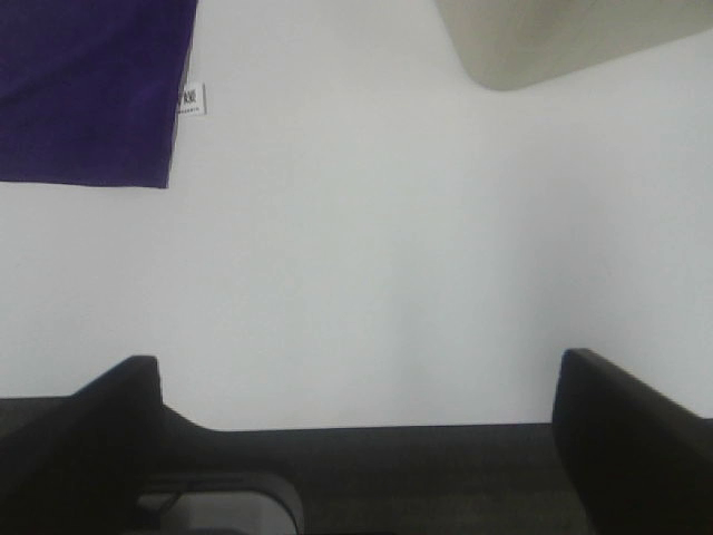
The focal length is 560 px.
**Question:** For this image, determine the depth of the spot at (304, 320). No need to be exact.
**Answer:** Roughly 37 centimeters.

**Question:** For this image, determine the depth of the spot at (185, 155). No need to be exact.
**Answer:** Roughly 39 centimeters.

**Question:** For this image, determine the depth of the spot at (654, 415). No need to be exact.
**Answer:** Roughly 9 centimeters.

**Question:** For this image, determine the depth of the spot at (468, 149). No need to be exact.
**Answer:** Roughly 40 centimeters.

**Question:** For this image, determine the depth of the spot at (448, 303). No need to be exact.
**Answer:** Roughly 38 centimeters.

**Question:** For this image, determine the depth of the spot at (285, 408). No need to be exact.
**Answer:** Roughly 36 centimeters.

